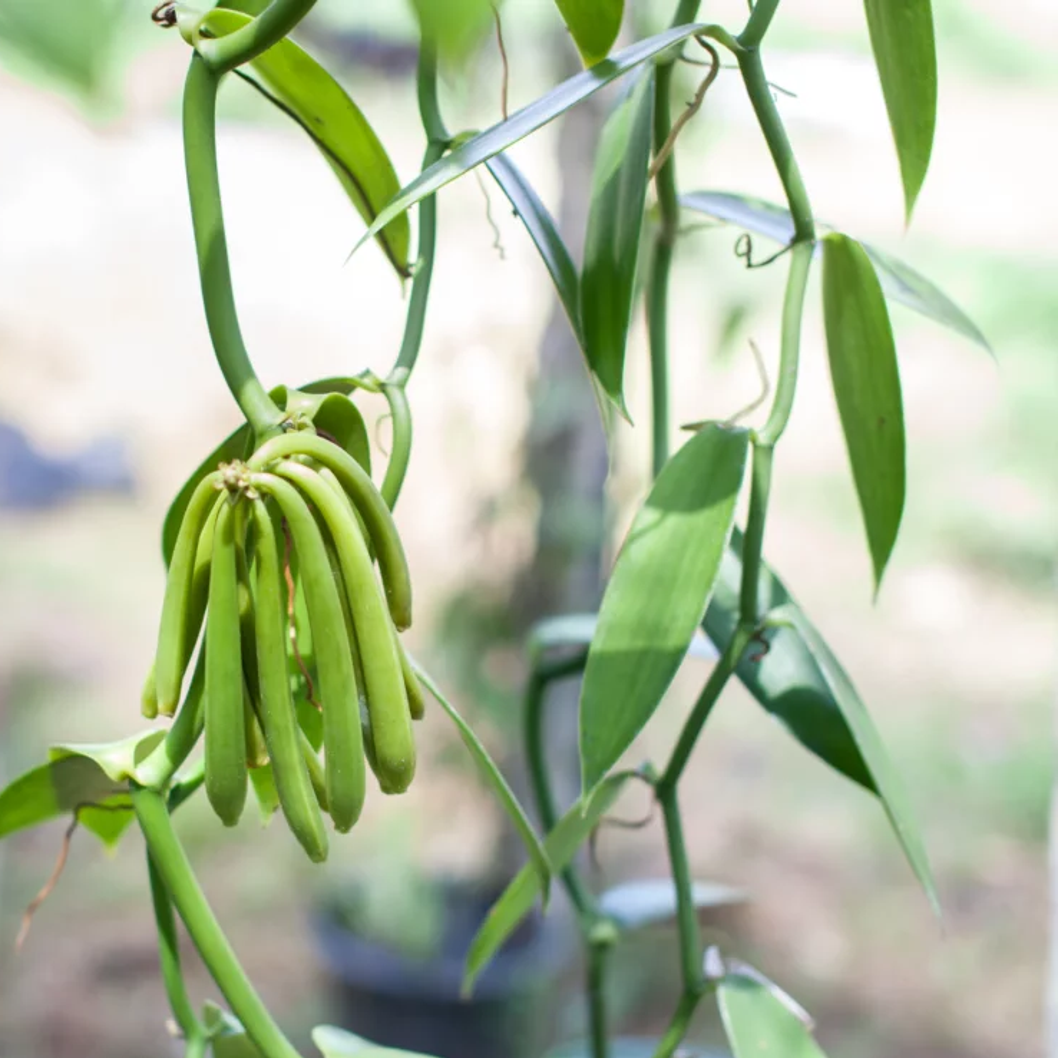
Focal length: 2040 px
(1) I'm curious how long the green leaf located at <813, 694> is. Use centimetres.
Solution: 17.0 centimetres
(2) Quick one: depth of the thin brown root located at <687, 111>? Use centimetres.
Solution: 80.0 centimetres
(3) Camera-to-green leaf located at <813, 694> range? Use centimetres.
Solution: 83.8 centimetres
